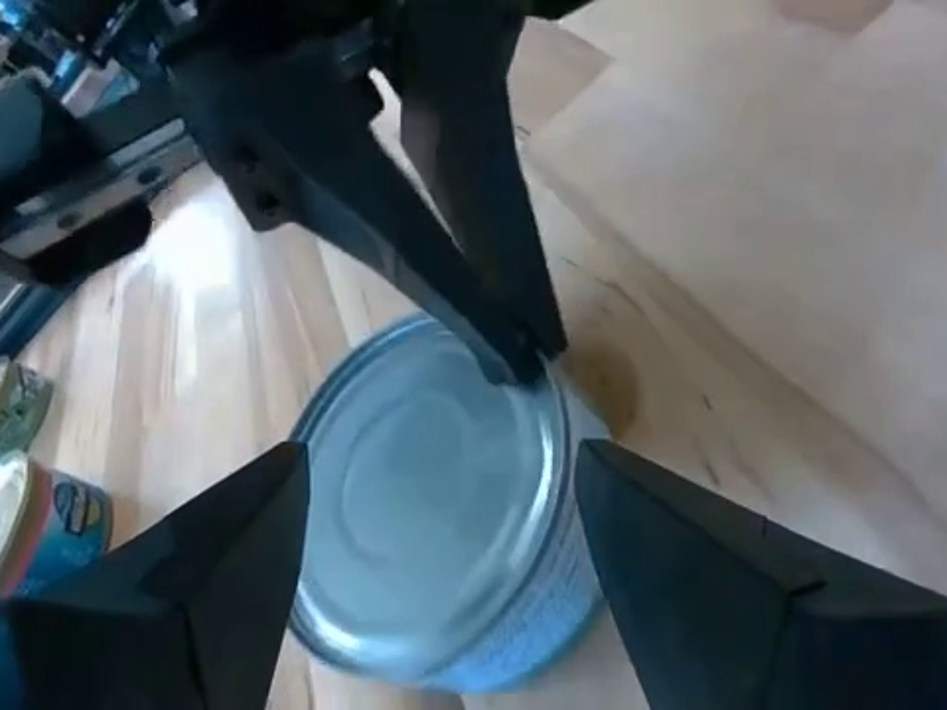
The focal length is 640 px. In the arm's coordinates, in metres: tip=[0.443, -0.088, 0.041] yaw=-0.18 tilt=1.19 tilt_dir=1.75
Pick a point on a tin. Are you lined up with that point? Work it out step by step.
Tin: at (448, 588)
Going straight down, the gripper lands at: (543, 529)
Offset right in the picture ≈ -0.024 m
Offset up in the picture ≈ -0.006 m
Picture right, in the arm's axes = (cos(yaw), sin(yaw)) = (cos(-0.18), sin(-0.18)) = (0.984, -0.179)
Picture up, in the arm's axes = (-sin(yaw), cos(yaw)) = (0.179, 0.984)
Move = offset right * picture right + offset up * picture up = -0.024 * (0.984, -0.179) + (-0.006) * (0.179, 0.984) = (-0.025, -0.002) m
New position = tip + move = (0.443, -0.088) + (-0.025, -0.002) = (0.418, -0.090) m
Length of the move = sqrt((-0.025)^2 + (-0.002)^2) = 0.025 m
Lined up (within 0.02 m)? 0.025 >= 0.02, so no
